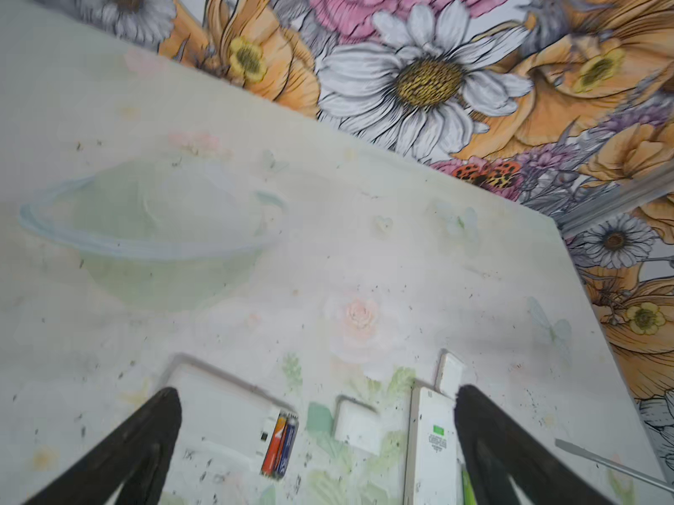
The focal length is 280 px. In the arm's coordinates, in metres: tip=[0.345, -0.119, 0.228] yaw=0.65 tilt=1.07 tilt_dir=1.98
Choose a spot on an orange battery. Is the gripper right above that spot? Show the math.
Orange battery: pixel (274, 447)
Spot straight below the gripper: (228, 422)
Offset right in the image ≈ 0.043 m
Offset up in the image ≈ -0.018 m
Image right, in the arm's axes = (cos(yaw), sin(yaw)) = (cos(0.65), sin(0.65)) = (0.796, 0.605)
Image up, in the arm's axes = (-sin(yaw), cos(yaw)) = (-0.605, 0.796)
Move = offset right * image right + offset up * image up = 0.043 * (0.796, 0.605) + (-0.018) * (-0.605, 0.796) = (0.045, 0.012) m
Target = tip + move = (0.345, -0.119) + (0.045, 0.012) = (0.390, -0.107) m
Distance to move = sqrt(0.045^2 + 0.012^2) = 0.047 m
Lined up (within 0.02 m)? 0.047 >= 0.02, so no
